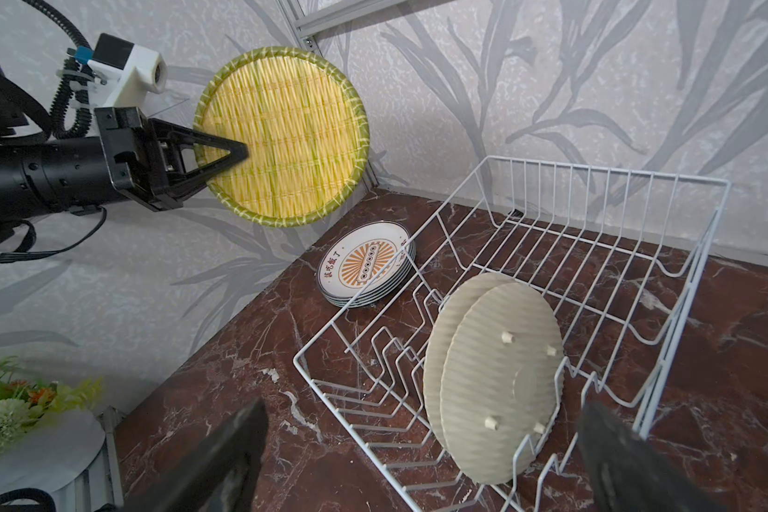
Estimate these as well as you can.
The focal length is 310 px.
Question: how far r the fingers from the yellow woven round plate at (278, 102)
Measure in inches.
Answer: approx. 13.6 in

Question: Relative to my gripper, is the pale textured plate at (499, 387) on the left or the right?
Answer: right

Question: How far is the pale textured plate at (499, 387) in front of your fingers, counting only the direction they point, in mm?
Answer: approx. 135 mm

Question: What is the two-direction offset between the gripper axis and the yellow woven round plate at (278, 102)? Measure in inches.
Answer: 6.2 in to the left and 2.2 in up

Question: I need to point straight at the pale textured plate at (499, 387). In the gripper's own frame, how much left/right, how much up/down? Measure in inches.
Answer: 2.8 in to the right and 6.1 in down

